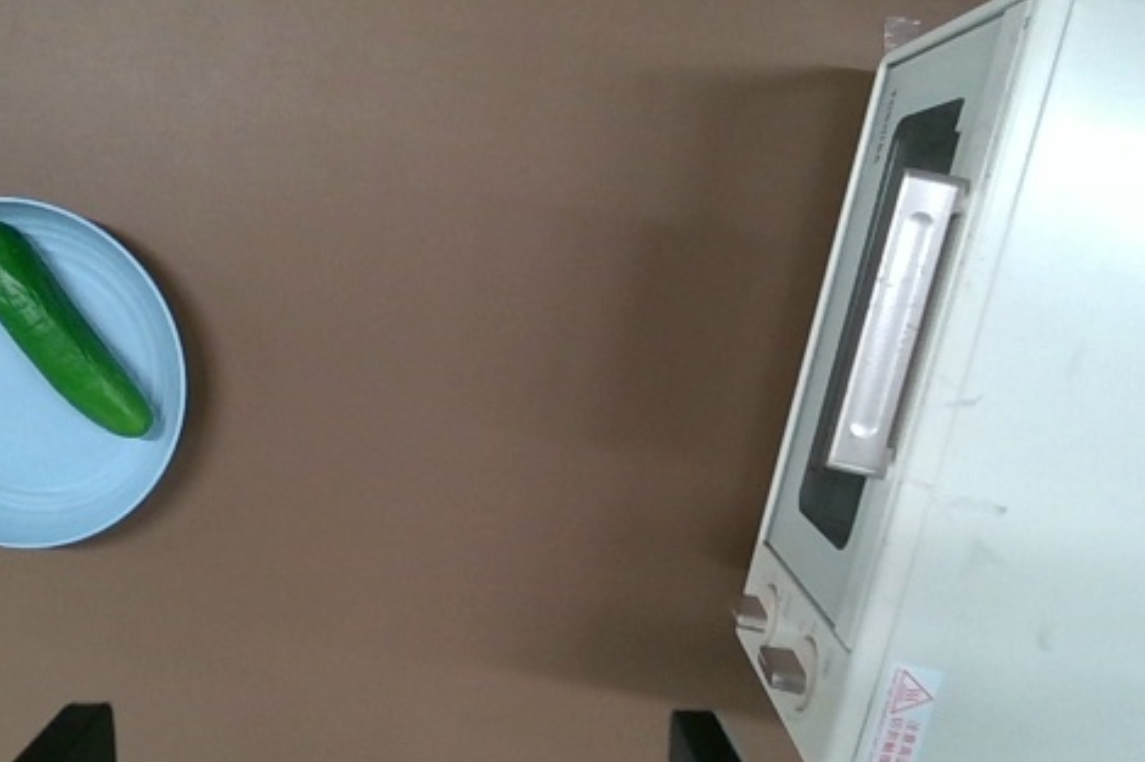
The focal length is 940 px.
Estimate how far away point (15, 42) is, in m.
0.586
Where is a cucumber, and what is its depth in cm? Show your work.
Pixel: (57, 327)
Endpoints: (26, 354), (82, 312)
Size in the image = sqrt((82 - 26)^2 + (354 - 312)^2) = 70 px
Actual size: about 4.2 cm
Distance from the camera = focal length * actual size / size in the image = 940 * 4.2 / 70 = 56.4 cm
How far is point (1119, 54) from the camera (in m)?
0.365
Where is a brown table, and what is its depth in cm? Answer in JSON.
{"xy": [459, 96], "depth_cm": 58.1}
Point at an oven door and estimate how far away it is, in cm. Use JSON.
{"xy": [868, 327], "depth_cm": 40.5}
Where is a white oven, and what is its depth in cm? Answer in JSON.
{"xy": [1068, 412], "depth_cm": 38.8}
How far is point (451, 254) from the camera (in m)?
0.597
